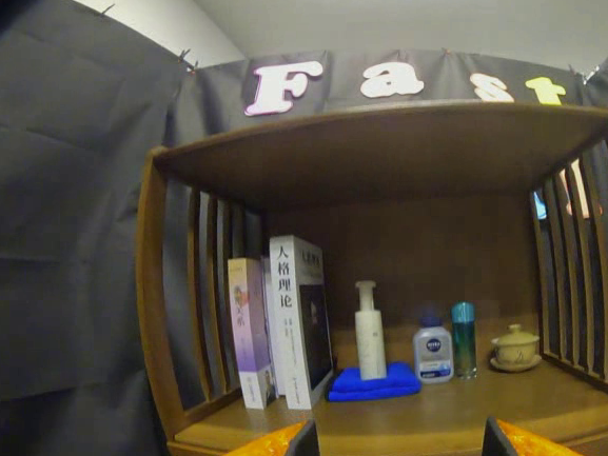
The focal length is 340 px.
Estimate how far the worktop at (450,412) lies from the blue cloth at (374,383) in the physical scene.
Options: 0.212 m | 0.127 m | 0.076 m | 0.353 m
0.127 m
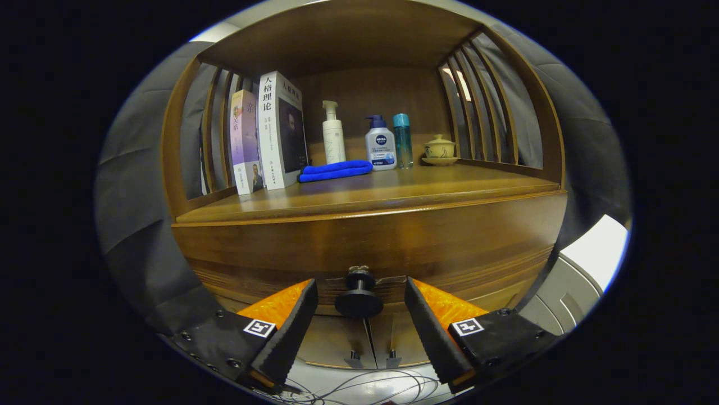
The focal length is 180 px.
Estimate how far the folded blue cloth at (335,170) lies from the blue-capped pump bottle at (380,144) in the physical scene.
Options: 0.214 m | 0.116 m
0.116 m
